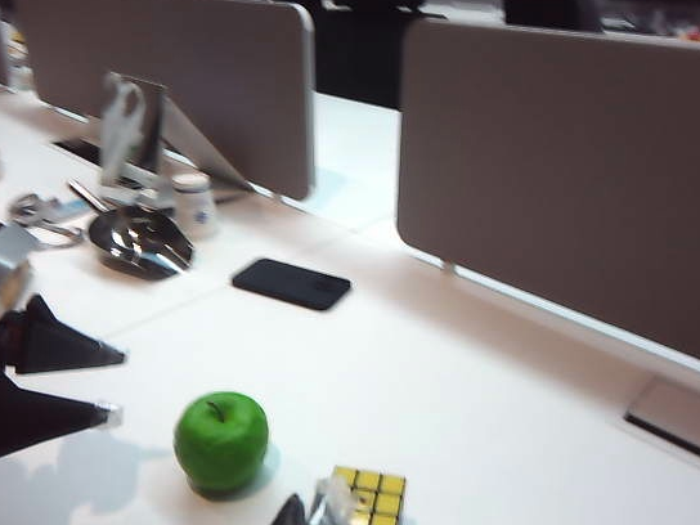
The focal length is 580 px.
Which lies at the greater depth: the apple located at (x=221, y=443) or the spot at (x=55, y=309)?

the spot at (x=55, y=309)

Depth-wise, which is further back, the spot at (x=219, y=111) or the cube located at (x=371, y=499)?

the spot at (x=219, y=111)

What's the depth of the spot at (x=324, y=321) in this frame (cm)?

75.2 cm

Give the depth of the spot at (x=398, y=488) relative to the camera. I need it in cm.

44.3 cm

